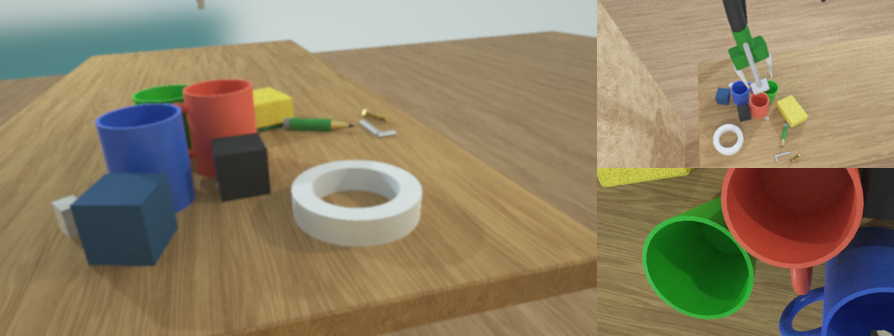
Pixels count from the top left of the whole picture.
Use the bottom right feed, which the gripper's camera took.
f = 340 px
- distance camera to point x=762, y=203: 0.24 m
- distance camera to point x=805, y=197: 0.25 m
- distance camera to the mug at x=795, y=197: 0.25 m
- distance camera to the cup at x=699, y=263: 0.27 m
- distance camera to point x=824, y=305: 0.22 m
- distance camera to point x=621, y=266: 0.33 m
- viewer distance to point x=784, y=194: 0.26 m
